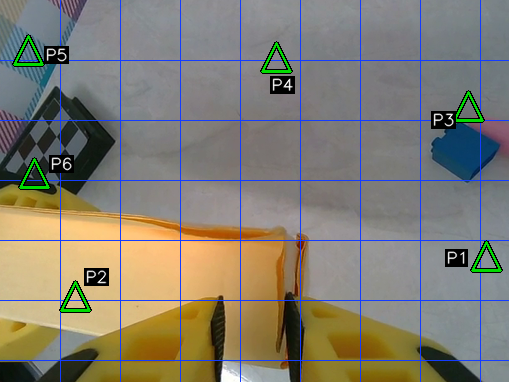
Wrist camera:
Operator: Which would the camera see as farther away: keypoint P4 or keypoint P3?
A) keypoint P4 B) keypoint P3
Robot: A
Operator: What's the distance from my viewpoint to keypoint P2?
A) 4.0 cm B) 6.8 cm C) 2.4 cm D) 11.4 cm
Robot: D
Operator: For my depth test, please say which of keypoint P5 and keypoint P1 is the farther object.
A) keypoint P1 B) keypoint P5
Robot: B
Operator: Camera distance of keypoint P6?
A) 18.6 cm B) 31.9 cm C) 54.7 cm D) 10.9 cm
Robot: C
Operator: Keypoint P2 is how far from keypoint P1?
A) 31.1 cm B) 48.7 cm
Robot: A
